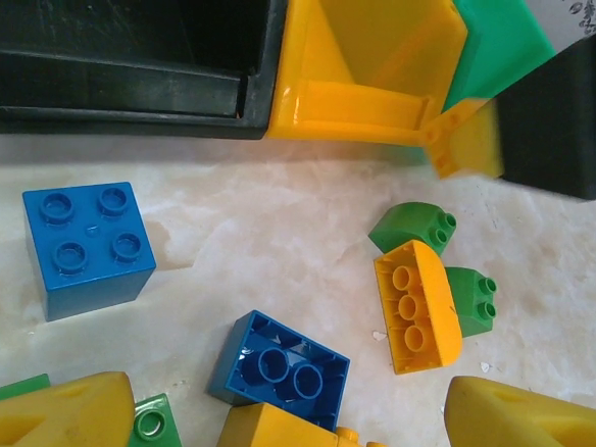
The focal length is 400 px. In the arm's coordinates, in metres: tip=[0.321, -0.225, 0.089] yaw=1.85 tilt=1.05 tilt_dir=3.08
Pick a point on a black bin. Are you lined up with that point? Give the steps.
Black bin: pixel (119, 62)
Where the gripper would land, going straight down: (189, 420)
Error right in the picture ~ -0.056 m
Error up in the picture ~ 0.111 m
Picture right, in the arm's axes = (cos(yaw), sin(yaw)) = (cos(1.85), sin(1.85)) = (-0.276, 0.961)
Picture up, in the arm's axes = (-sin(yaw), cos(yaw)) = (-0.961, -0.276)
Move = error right * picture right + error up * picture up = -0.056 * (-0.276, 0.961) + 0.111 * (-0.961, -0.276) = (-0.091, -0.084) m
Goal = tip + move = (0.321, -0.225) + (-0.091, -0.084) = (0.230, -0.309) m
Length of the move = sqrt((-0.091)**2 + (-0.084)**2) = 0.124 m
Lined up (within 0.02 m)? 0.124 >= 0.02, so no
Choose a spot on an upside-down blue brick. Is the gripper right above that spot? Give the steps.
Upside-down blue brick: pixel (283, 367)
Where the gripper would land, going straight down: (189, 420)
Error right in the picture ~ 0.028 m
Error up in the picture ~ 0.019 m
Picture right, in the arm's axes = (cos(yaw), sin(yaw)) = (cos(1.85), sin(1.85)) = (-0.276, 0.961)
Picture up, in the arm's axes = (-sin(yaw), cos(yaw)) = (-0.961, -0.276)
Move = error right * picture right + error up * picture up = 0.028 * (-0.276, 0.961) + 0.019 * (-0.961, -0.276) = (-0.026, 0.022) m
Goal = tip + move = (0.321, -0.225) + (-0.026, 0.022) = (0.295, -0.203) m
Length of the move = sqrt((-0.026)**2 + 0.022**2) = 0.034 m
Lined up (within 0.02 m)? 0.034 >= 0.02, so no
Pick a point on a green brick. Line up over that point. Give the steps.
Green brick: pixel (474, 301)
Where the gripper would land, going straight down: (189, 420)
Error right in the picture ~ 0.139 m
Error up in the picture ~ 0.064 m
Picture right, in the arm's axes = (cos(yaw), sin(yaw)) = (cos(1.85), sin(1.85)) = (-0.276, 0.961)
Picture up, in the arm's axes = (-sin(yaw), cos(yaw)) = (-0.961, -0.276)
Move = error right * picture right + error up * picture up = 0.139 * (-0.276, 0.961) + 0.064 * (-0.961, -0.276) = (-0.100, 0.116) m
Goal = tip + move = (0.321, -0.225) + (-0.100, 0.116) = (0.221, -0.109) m
Length of the move = sqrt((-0.100)**2 + 0.116**2) = 0.153 m
Lined up before moving (within 0.02 m)? 0.153 >= 0.02, so no
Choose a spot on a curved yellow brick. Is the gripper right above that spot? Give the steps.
Curved yellow brick: pixel (415, 321)
Where the gripper would land, going straight down: (189, 420)
Error right in the picture ~ 0.106 m
Error up in the picture ~ 0.051 m
Picture right, in the arm's axes = (cos(yaw), sin(yaw)) = (cos(1.85), sin(1.85)) = (-0.276, 0.961)
Picture up, in the arm's axes = (-sin(yaw), cos(yaw)) = (-0.961, -0.276)
Move = error right * picture right + error up * picture up = 0.106 * (-0.276, 0.961) + 0.051 * (-0.961, -0.276) = (-0.078, 0.088) m
Goal = tip + move = (0.321, -0.225) + (-0.078, 0.088) = (0.243, -0.137) m
Length of the move = sqrt((-0.078)**2 + 0.088**2) = 0.118 m
Lined up (within 0.02 m)? 0.118 >= 0.02, so no
